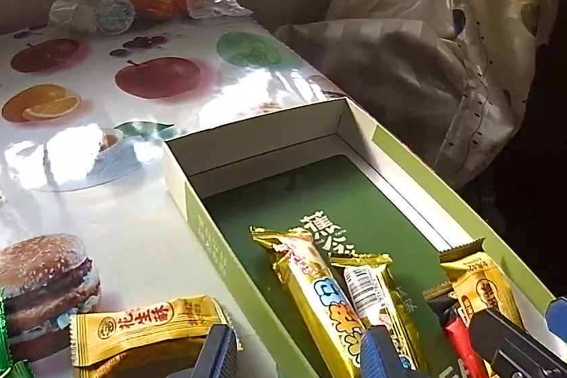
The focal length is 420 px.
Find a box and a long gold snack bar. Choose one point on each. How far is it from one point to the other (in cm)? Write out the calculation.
Box: pixel (208, 165), depth ≈ 27.5 cm
Long gold snack bar: pixel (329, 316), depth ≈ 18.8 cm
Difference across the image ≈ 11.1 cm
Depth difference = 27.5 − 18.8 = 8.7 cm
Total distance = √(difference across the image² + depth difference²) = √(11.1² + 8.7²) = 14.1 cm
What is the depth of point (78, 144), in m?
0.28
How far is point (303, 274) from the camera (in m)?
0.21
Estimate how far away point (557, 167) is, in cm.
79.2
